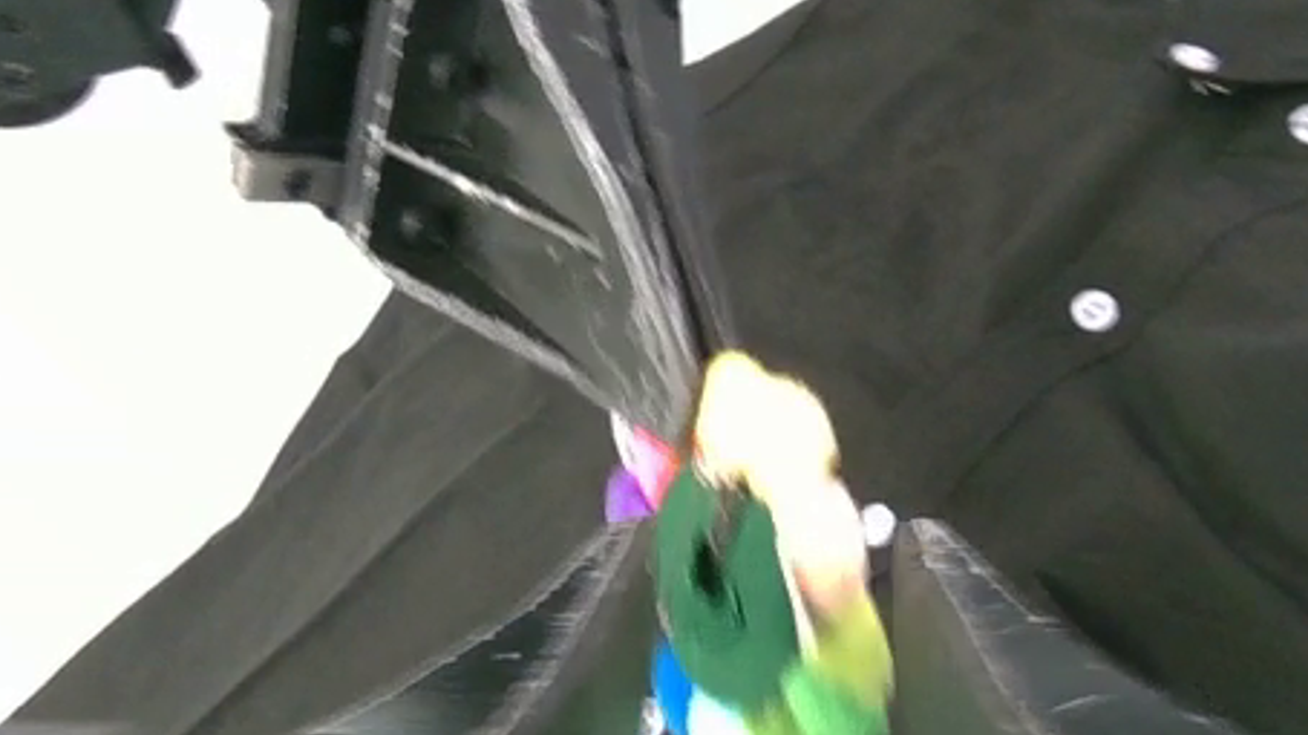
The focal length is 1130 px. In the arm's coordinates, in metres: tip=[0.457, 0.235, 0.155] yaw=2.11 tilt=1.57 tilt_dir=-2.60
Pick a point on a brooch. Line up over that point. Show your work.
Brooch: pixel (759, 580)
Going straight down, the gripper lands at: (818, 585)
Offset right in the image ≈ -0.012 m
Offset up in the image ≈ 0.006 m
Image right, in the arm's axes = (cos(yaw), sin(yaw)) = (cos(2.11), sin(2.11)) = (-0.513, 0.858)
Image up, in the arm's axes = (-sin(yaw), cos(yaw)) = (-0.858, -0.513)
Move = offset right × image right + offset up × image up = -0.012 × (-0.513, 0.858) + 0.006 × (-0.858, -0.513) = (0.001, -0.013) m
Goal = tip + move = (0.457, 0.235) + (0.001, -0.013) = (0.458, 0.222) m
Length of the move = √(0.001² + (-0.013)²) = 0.013 m
Already lined up (within 0.02 m)? 0.013 < 0.02, so yes
